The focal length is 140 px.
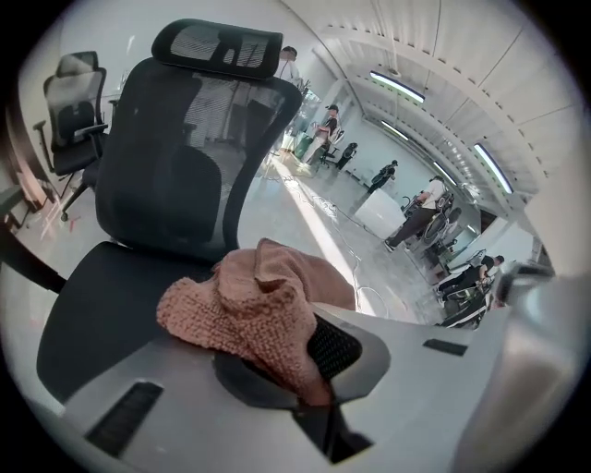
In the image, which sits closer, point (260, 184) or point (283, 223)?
point (283, 223)

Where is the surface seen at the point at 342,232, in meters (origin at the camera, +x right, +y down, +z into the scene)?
(0.627, -0.051, 1.849)

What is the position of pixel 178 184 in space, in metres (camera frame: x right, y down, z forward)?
(-0.274, -0.121, 0.259)

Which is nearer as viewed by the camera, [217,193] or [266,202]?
[217,193]

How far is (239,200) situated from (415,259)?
3.936m

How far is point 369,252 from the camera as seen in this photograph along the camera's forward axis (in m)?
1.843

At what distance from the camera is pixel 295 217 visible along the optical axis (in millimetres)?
1583

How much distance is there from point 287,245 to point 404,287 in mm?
1837

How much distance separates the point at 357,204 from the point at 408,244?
5.693 feet

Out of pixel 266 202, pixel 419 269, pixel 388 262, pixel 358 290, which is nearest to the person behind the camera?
pixel 358 290

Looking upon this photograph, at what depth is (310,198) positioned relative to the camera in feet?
6.987

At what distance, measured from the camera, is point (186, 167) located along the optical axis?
255 mm

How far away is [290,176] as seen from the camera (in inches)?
93.54

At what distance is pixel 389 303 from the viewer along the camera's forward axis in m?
1.315

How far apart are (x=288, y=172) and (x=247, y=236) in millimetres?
1857

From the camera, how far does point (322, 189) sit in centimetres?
264.4

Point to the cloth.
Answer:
(250,319)

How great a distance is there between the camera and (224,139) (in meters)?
0.265
